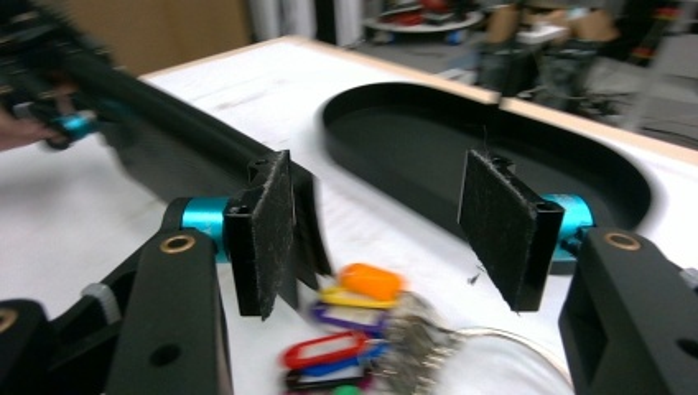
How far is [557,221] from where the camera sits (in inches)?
2.90

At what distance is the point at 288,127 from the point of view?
15.91 inches

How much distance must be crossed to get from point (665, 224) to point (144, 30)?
192.9cm

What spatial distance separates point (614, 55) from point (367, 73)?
7.941 ft

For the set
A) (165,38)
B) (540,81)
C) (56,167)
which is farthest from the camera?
(165,38)

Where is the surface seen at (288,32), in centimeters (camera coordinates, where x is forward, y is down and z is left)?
(129.7, -60.0, 21.8)

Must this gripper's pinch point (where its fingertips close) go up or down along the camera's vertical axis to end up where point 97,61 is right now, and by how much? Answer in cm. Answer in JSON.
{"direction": "up", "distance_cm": 9.0}

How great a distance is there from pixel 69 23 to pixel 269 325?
25.5cm

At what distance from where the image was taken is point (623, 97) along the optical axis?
5.653ft

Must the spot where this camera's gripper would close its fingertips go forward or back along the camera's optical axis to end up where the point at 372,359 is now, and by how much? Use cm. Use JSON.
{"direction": "forward", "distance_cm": 6.6}

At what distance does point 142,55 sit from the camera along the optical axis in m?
1.639

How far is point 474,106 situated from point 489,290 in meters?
0.215

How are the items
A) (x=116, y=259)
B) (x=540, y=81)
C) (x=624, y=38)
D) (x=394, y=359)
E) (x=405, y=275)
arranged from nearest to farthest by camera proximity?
(x=394, y=359), (x=405, y=275), (x=116, y=259), (x=540, y=81), (x=624, y=38)

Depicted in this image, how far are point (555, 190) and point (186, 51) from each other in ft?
6.227

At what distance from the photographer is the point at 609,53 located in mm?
2192

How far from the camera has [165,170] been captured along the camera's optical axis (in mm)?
227

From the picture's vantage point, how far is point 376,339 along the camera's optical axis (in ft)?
0.615

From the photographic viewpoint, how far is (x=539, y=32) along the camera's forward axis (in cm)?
153.2

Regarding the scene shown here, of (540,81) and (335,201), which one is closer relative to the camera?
(335,201)

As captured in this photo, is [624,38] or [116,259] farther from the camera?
[624,38]

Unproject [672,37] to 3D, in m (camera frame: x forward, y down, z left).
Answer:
(1.285, -0.577, -1.165)

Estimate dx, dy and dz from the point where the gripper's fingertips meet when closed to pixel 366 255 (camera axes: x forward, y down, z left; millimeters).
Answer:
(138, 35, -3)

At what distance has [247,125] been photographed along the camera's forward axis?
410 mm

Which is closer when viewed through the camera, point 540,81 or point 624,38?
point 540,81

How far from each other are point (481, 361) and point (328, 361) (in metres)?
0.082

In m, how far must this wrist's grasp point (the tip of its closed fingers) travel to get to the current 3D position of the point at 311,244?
0.079

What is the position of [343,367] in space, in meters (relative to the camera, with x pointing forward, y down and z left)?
(0.175, 0.084, 0.003)
